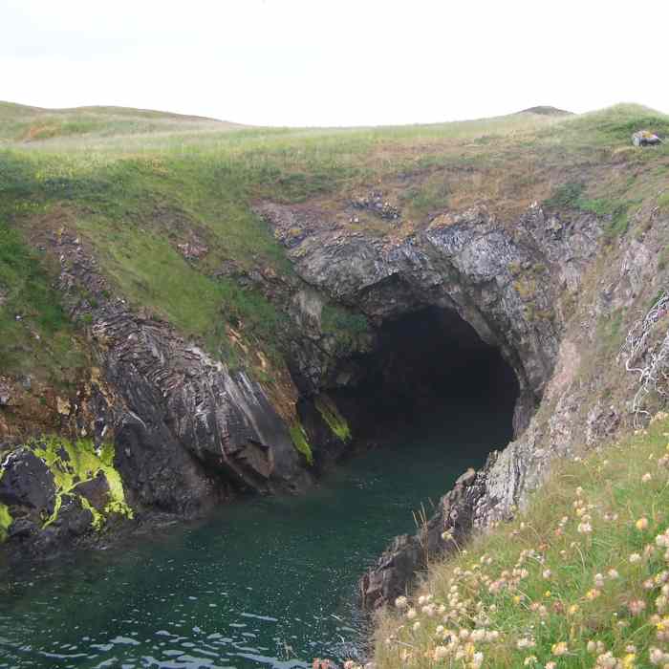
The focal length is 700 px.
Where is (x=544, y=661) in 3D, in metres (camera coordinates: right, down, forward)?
(2.01, 3.13, 6.72)

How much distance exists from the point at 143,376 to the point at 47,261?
6182mm

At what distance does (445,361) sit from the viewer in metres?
44.5

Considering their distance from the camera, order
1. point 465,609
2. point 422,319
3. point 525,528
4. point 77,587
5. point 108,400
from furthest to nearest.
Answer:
point 422,319 → point 108,400 → point 77,587 → point 525,528 → point 465,609

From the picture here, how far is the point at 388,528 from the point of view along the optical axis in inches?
973

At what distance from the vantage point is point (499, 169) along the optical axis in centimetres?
3462

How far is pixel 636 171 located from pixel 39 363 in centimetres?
2551

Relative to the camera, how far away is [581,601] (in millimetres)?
7270

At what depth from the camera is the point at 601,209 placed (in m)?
29.5

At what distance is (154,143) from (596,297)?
90.7 feet

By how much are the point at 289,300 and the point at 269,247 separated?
288 centimetres

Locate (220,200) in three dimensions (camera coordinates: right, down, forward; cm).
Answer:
(-571, -672, 3516)

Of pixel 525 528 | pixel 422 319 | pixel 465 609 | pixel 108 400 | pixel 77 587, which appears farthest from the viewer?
pixel 422 319

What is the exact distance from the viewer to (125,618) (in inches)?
702

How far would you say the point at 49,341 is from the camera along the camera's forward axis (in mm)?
25344

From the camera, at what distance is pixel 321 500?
27.7 m

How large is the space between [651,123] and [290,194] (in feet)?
59.7

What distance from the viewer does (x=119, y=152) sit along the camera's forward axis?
3700cm

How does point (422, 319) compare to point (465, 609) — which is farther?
point (422, 319)

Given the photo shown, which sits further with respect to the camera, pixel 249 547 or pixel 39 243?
pixel 39 243

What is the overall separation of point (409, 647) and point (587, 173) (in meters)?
27.9

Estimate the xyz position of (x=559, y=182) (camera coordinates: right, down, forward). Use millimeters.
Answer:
(10428, -7063, 32562)

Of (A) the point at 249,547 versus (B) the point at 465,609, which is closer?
(B) the point at 465,609
